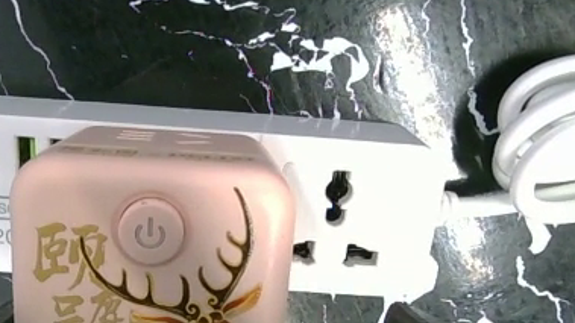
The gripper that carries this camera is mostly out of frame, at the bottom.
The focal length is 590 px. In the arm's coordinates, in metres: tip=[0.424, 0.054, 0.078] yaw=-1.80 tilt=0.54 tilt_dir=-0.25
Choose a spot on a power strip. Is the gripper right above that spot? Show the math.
Power strip: pixel (366, 182)
Where the gripper would land: (214, 317)
Gap right in the image ≈ 0.044 m
Gap up in the image ≈ 0.028 m
Image right, in the arm's axes = (cos(yaw), sin(yaw)) = (cos(-1.80), sin(-1.80)) = (-0.227, -0.974)
Image up, in the arm's axes = (-sin(yaw), cos(yaw)) = (0.974, -0.227)
Move = gap right × image right + gap up × image up = 0.044 × (-0.227, -0.974) + 0.028 × (0.974, -0.227) = (0.017, -0.049) m
Goal = tip + move = (0.424, 0.054) + (0.017, -0.049) = (0.441, 0.005) m
Length of the move = √(0.017² + (-0.049)²) = 0.052 m
Lined up (within 0.02 m)? 0.052 ≥ 0.02, so no
